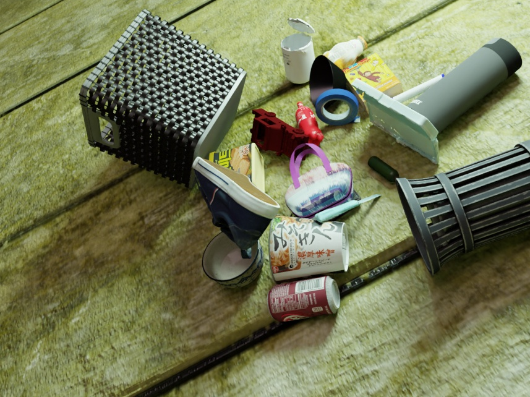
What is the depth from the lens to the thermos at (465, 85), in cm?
112.5
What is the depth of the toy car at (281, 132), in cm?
122.6
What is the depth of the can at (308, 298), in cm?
96.3
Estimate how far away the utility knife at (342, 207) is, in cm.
102.9
